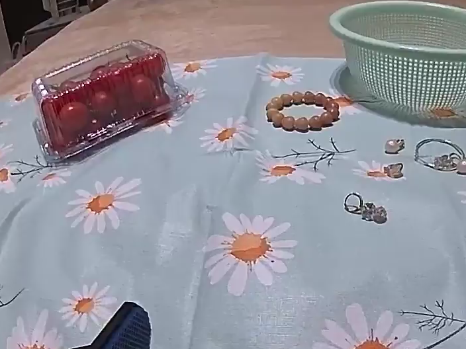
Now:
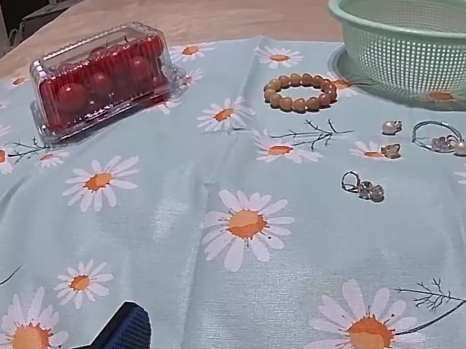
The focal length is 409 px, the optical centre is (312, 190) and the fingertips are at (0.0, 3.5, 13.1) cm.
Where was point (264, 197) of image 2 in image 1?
[267, 220]
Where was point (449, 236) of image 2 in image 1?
[451, 258]
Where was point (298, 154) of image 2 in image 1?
[301, 174]
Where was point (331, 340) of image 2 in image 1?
out of view
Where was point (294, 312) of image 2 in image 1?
[298, 336]
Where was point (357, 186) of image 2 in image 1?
[359, 207]
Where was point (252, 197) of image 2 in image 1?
[255, 220]
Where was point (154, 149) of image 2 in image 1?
[157, 170]
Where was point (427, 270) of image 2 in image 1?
[430, 292]
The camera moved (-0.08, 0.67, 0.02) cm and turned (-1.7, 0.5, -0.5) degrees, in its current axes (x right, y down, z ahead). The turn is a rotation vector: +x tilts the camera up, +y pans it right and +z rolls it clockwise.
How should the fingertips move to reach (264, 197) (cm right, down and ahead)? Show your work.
Match in image 1: (267, 220)
Lens distortion: small
Without the rotation = (267, 220) rotated by (1.7, -0.5, 0.5) degrees = (263, 207)
Parallax in y = 207 - 197 = 10 px
Pixels from centre = 207 - 190 = 17 px
Depth = (focal length · move down - pixels from centre · move ahead) / parallax = (409 · 0.67 - 17 · 0.02) / 10 = (274.03 - 0.34) / 10 = 273.69 / 10 = 27.4 cm
Right of the camera = (x - centre x) · depth / focal length = (264 - 312) · 27.4 / 409 = -3.2 cm
Down from the camera = (y - centre y) · depth / focal length = (197 - 190) · 27.4 / 409 = 0.5 cm
From the fingertips = (right, down, depth) - fingertips = (-3.2, 0.5, 27.4) - (0.0, 3.5, 13.1) = (-3.2, -3.0, 14.3) cm
Between the fingers? no
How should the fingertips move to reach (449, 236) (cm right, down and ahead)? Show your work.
Match in image 1: (451, 258)
Lens distortion: small
Without the rotation = (451, 258) rotated by (1.7, -0.5, 0.5) degrees = (446, 247)
Parallax in y = 247 - 236 = 11 px
Pixels from centre = 247 - 190 = 57 px
Depth = (focal length · move down - pixels from centre · move ahead) / parallax = (409 · 0.67 - 57 · 0.02) / 11 = (274.03 - 1.14) / 11 = 272.89 / 11 = 24.8 cm
Right of the camera ≈ 8.7 cm
Down from the camera ≈ 2.9 cm
From the fingertips = (right, down, depth) - fingertips = (8.7, 2.9, 24.8) - (0.0, 3.5, 13.1) = (8.7, -0.6, 11.7) cm
Between the fingers? no
